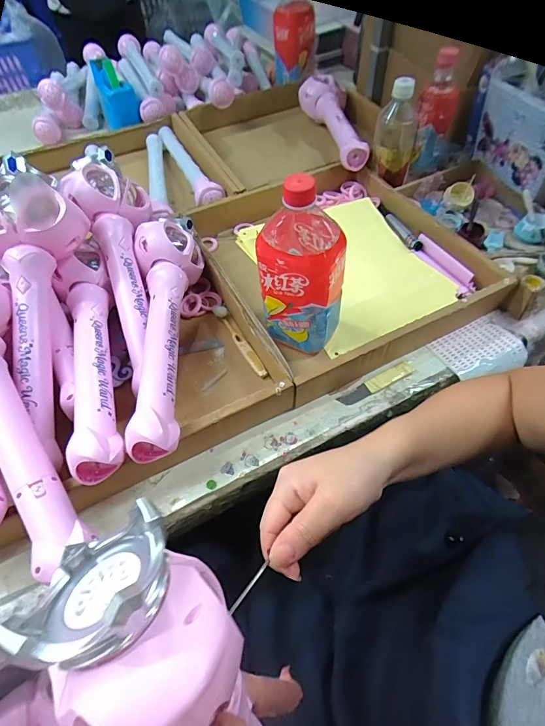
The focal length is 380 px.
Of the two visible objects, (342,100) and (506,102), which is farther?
(342,100)

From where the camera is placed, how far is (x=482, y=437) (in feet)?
1.125

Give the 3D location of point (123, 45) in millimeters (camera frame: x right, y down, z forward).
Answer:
(-367, -781, 942)

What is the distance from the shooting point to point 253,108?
36.48 inches

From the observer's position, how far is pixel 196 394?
480 millimetres

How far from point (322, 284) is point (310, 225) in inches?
3.04

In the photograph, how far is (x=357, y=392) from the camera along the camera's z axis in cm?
48.6

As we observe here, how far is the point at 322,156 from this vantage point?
0.777 m

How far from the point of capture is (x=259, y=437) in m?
0.453

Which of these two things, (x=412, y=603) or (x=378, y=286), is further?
(x=378, y=286)

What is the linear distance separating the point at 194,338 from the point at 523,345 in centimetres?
45.1

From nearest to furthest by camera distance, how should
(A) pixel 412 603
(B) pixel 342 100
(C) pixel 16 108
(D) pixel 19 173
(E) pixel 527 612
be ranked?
(E) pixel 527 612 → (A) pixel 412 603 → (D) pixel 19 173 → (B) pixel 342 100 → (C) pixel 16 108

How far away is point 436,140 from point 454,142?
75 millimetres

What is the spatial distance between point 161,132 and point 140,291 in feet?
1.682

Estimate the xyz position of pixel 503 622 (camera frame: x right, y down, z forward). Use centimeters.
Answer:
(14.0, 15.8, 23.3)

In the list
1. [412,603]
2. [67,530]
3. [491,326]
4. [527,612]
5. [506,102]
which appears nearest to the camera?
[527,612]

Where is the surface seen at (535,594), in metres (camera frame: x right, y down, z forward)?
(0.157, 0.138, 0.229)

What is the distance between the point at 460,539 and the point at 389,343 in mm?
220

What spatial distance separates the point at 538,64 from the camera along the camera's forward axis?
0.598 m

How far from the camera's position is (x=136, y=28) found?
153.3cm

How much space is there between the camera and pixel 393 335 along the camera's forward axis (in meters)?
0.464

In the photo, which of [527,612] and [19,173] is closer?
[527,612]

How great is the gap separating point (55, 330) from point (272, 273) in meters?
0.267
